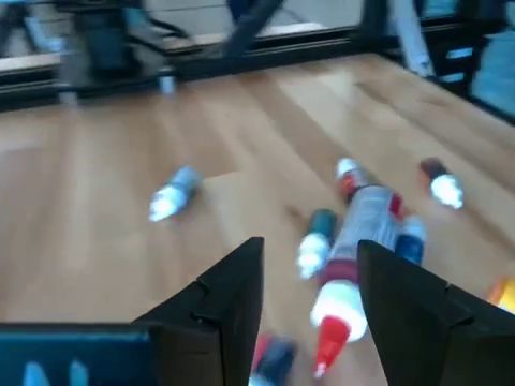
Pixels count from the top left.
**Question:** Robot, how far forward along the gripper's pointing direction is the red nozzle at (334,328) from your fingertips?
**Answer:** 3.9 cm.

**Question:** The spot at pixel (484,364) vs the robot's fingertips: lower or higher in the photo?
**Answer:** Lower.

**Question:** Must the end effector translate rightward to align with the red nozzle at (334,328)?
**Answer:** Yes.

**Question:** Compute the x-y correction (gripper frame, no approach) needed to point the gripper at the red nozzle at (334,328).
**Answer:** 1.3 cm to the right / 6.2 cm down.

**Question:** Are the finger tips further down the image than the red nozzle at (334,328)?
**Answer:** No.

